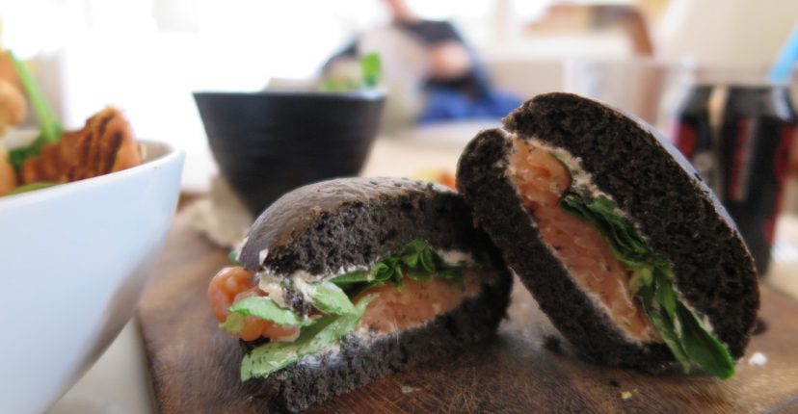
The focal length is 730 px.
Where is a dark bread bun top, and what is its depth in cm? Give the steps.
Pixel: (656, 203)
Edges: (552, 93), (755, 321)
Size in the image = √((755 - 552)² + (321 - 93)²) = 305 px
Actual size ≈ 11.3 cm
Distance = focal length · actual size / size in the image = 730 · 11.3 / 305 = 27.0 cm
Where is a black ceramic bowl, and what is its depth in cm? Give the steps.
Pixel: (286, 139)
Edges: (211, 146), (377, 129)
Size in the image = √((377 - 211)² + (146 - 129)²) = 167 px
Actual size ≈ 8.8 cm
Distance = focal length · actual size / size in the image = 730 · 8.8 / 167 = 38.5 cm
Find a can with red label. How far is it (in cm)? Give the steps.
Pixel: (697, 134)
Edges: (690, 87), (716, 193)
Size in the image = √((716 - 690)² + (193 - 87)²) = 109 px
Actual size ≈ 6.1 cm
Distance = focal length · actual size / size in the image = 730 · 6.1 / 109 = 40.9 cm
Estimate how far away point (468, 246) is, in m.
0.308
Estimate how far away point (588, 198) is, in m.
0.280
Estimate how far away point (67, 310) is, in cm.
21.3
